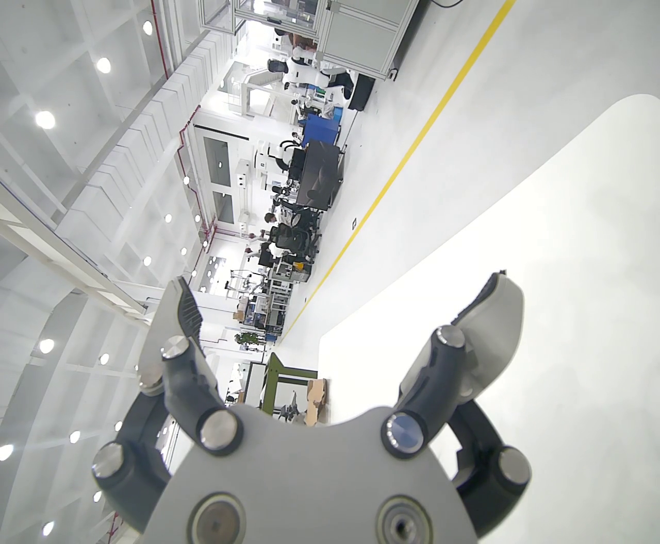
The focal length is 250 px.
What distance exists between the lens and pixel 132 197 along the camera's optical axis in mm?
4420

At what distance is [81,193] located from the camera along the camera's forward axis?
3.70 meters

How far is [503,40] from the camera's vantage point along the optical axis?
3.797ft

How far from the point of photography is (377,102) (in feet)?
10.70

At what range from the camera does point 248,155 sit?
6024 mm

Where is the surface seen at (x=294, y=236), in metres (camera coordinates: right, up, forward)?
(-0.492, 0.341, 3.632)

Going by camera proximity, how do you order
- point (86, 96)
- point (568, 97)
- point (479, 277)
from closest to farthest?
point (479, 277) < point (568, 97) < point (86, 96)

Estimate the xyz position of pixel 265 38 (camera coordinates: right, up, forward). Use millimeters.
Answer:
(-1425, 5046, 5292)

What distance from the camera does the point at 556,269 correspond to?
0.720 feet

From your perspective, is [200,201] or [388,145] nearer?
[388,145]

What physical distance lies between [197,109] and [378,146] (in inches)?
200.71

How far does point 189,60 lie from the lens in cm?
481.3

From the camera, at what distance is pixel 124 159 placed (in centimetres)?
401.8

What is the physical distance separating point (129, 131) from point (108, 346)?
4051 millimetres

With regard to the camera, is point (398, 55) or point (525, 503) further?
point (398, 55)

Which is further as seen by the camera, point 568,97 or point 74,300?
point 74,300

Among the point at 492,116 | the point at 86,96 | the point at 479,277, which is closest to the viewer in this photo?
the point at 479,277

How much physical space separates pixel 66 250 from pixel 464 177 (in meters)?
4.79

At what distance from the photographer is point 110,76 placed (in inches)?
148.08

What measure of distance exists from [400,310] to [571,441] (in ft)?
1.02

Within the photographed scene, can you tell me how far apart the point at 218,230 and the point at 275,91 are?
12.420 ft

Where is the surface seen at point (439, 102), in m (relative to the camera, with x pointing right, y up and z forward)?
(0.796, 1.120, 1.689)

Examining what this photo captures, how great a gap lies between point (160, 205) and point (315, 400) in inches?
241.28
